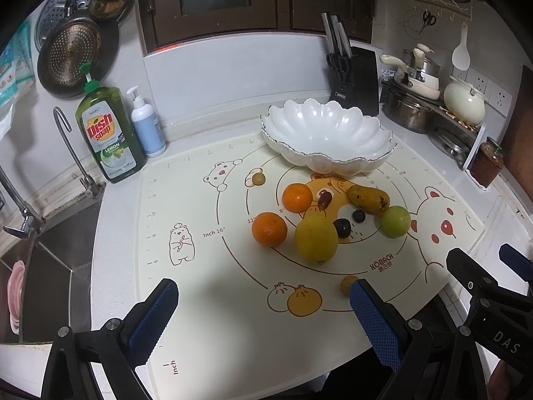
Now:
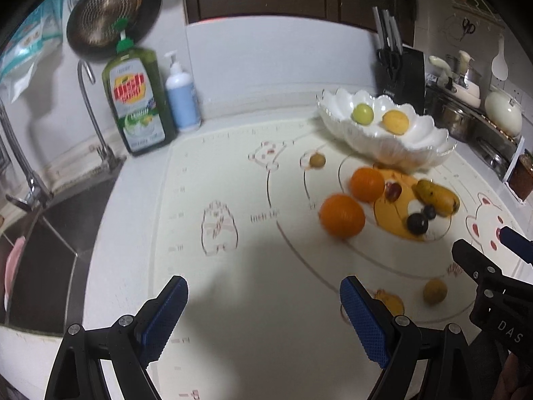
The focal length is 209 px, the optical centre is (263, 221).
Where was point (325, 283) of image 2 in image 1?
[259, 283]
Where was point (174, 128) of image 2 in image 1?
[143, 154]
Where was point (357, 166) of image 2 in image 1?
[293, 179]
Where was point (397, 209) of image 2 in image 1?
[326, 215]
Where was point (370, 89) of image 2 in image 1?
[324, 92]
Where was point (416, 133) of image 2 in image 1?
[362, 135]
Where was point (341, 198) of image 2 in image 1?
[266, 215]
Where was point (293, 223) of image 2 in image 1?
[235, 237]
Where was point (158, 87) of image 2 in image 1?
[125, 121]
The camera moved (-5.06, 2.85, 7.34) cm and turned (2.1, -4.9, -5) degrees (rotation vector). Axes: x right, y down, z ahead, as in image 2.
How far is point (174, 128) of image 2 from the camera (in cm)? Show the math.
Match in image 1: (143, 154)
Lens distortion: too large to triangulate
Depth ≈ 38.3 cm
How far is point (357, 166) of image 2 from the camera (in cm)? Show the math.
Match in image 1: (293, 179)
Lens distortion: too large to triangulate
Depth ≈ 29.6 cm
